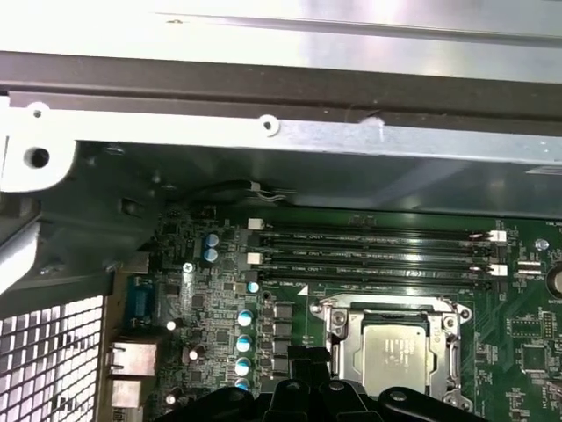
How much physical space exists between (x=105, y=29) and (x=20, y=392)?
24.4cm

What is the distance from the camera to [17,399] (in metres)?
0.12

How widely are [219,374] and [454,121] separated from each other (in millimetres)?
195

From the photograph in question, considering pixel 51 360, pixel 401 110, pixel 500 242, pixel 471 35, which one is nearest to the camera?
pixel 401 110

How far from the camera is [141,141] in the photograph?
0.08 meters

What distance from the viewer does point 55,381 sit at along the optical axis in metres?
0.14

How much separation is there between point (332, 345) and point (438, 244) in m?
0.09

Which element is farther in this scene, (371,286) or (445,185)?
(371,286)

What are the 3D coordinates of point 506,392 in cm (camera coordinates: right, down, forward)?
(14.1, 11.1, 21.5)

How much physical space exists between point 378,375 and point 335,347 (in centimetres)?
3.0

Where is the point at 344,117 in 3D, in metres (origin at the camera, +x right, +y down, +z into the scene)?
(0.014, -0.022, 0.076)

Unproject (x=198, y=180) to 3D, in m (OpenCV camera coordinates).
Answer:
(-0.039, -0.017, 0.167)

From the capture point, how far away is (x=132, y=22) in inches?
10.13

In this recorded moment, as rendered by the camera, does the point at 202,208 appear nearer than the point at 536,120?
No

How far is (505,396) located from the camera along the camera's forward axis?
215 mm

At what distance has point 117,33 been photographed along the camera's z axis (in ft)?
0.84

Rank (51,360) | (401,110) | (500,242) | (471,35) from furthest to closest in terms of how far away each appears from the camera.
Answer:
(471,35), (500,242), (51,360), (401,110)

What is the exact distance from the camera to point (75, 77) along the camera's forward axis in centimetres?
7.5

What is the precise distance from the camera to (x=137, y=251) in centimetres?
19.5

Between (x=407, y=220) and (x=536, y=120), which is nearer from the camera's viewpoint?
(x=536, y=120)

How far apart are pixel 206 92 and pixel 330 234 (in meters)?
0.16

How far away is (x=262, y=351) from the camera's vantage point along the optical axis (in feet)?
0.70
